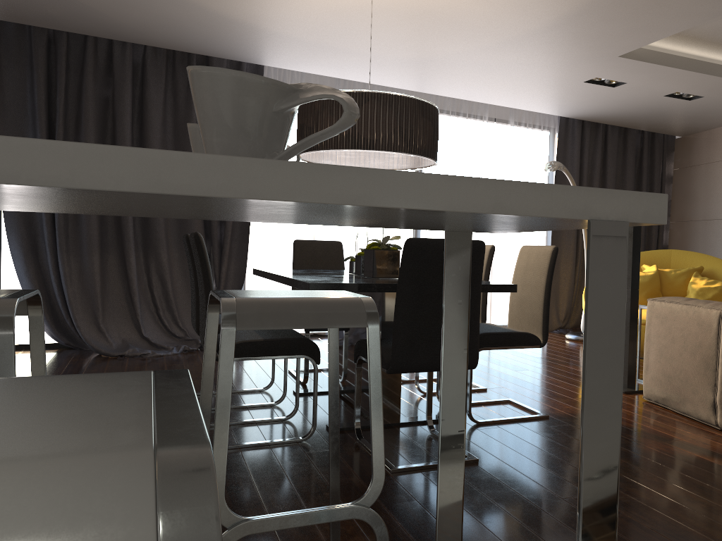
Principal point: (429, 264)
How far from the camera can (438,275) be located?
256 cm

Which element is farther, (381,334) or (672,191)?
(672,191)

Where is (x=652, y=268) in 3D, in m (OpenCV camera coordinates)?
(2.20, 0.04, 6.10)

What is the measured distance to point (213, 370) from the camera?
160cm

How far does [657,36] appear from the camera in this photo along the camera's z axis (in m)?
4.45

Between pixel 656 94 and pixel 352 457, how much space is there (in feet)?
16.0

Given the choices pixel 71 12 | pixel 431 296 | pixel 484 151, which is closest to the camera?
pixel 431 296

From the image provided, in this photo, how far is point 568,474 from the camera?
2584mm

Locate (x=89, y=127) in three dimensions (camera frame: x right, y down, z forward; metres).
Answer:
(-2.73, -1.10, 4.98)

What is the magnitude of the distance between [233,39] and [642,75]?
3.43m

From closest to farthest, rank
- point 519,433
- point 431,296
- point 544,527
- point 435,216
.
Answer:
1. point 435,216
2. point 544,527
3. point 431,296
4. point 519,433

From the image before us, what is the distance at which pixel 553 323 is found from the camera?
731 centimetres

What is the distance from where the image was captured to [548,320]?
11.3 ft

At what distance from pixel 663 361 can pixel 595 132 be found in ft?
14.9

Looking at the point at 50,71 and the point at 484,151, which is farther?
the point at 484,151

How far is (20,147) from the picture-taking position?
0.53m

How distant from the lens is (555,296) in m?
7.34

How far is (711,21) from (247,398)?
13.9 ft

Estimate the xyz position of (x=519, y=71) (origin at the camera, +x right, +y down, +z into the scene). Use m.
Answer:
(0.79, -1.68, 5.40)

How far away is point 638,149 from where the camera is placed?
8.02 m

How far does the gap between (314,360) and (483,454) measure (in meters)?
0.89

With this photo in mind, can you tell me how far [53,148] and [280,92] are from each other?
0.26 metres

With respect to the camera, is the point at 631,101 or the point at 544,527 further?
the point at 631,101
